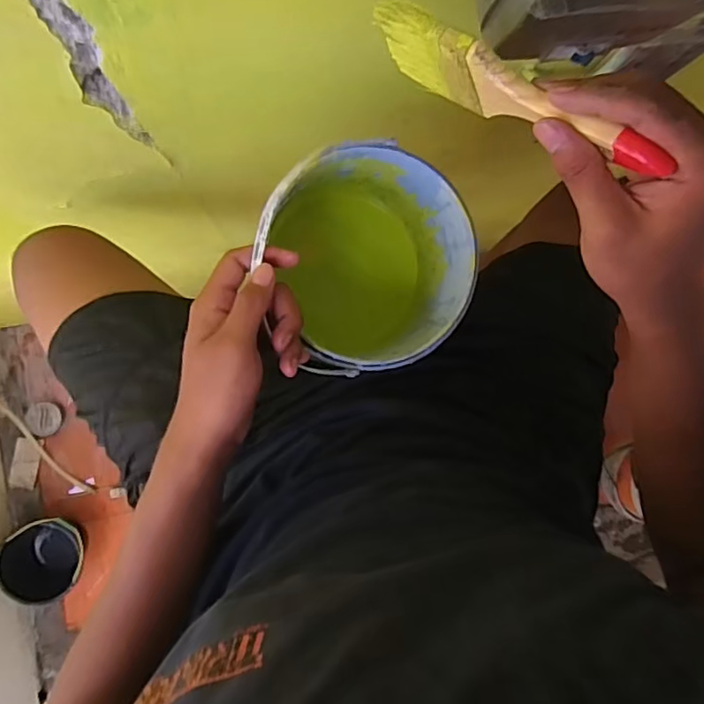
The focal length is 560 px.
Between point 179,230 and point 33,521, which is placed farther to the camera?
point 33,521

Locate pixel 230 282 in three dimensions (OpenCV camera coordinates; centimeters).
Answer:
(-8.3, -4.9, 39.3)

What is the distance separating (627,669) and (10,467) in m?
2.351

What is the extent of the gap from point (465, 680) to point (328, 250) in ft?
1.570

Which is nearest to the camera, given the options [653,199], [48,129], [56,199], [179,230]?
[653,199]

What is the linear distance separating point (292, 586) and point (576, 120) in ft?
0.925

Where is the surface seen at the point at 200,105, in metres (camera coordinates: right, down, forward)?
(-0.152, -0.249, 0.568)

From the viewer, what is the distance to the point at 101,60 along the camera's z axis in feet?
1.527

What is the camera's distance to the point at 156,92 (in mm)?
530

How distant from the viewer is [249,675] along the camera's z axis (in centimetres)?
25.7

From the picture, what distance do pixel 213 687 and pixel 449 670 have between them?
10.7 centimetres

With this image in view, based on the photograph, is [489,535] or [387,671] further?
[489,535]

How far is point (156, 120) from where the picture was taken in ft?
1.930

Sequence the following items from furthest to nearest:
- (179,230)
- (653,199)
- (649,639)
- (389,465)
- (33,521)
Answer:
(33,521)
(179,230)
(389,465)
(653,199)
(649,639)

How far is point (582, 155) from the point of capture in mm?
267

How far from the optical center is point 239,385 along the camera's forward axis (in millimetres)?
365

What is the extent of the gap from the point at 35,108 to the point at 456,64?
0.412m

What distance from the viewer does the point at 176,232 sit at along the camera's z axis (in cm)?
95.7

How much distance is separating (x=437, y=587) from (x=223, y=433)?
6.73 inches

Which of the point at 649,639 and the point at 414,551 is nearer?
the point at 649,639

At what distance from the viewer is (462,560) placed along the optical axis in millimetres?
295

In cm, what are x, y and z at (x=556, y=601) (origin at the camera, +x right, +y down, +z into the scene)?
(9.4, 11.3, 25.7)

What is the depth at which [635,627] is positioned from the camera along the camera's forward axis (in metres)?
0.242
